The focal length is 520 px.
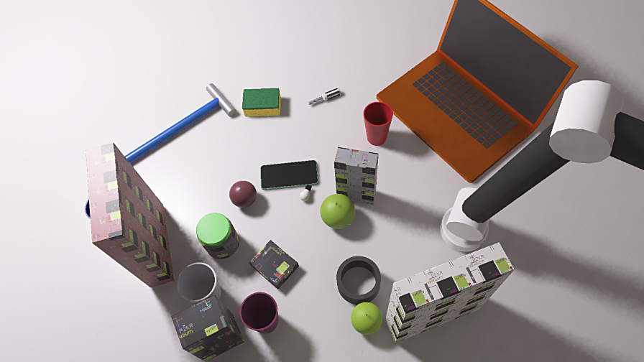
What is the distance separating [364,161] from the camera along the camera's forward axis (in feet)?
3.60

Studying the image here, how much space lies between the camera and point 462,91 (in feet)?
4.47

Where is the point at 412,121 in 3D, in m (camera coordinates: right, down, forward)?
(0.230, -0.153, 1.334)

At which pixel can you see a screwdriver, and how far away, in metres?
[327, 95], 1.377 metres

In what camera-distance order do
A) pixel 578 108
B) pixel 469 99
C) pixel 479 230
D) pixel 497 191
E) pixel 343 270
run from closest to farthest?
pixel 578 108
pixel 497 191
pixel 479 230
pixel 343 270
pixel 469 99

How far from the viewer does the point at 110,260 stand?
1.23 meters

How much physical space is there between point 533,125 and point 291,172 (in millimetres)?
611

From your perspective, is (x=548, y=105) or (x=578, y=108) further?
(x=548, y=105)

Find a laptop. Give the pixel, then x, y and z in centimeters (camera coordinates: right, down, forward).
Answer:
(479, 88), at (41.1, -24.1, 136.6)

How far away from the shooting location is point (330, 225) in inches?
46.76

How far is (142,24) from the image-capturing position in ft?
5.11

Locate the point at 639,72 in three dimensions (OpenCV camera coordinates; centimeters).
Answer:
(83.1, -28.3, 137.2)

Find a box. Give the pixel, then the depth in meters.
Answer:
(207, 329), 0.976 meters

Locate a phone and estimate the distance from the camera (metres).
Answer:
(289,174), 1.290 metres

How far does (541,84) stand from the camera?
122.1 cm

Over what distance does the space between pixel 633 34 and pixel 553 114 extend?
365 millimetres

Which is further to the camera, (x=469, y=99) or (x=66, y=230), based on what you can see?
(x=469, y=99)

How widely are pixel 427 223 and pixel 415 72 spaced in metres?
0.43

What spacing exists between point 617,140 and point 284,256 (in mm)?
708

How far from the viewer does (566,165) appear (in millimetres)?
1264

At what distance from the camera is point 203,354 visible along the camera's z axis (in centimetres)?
105.6
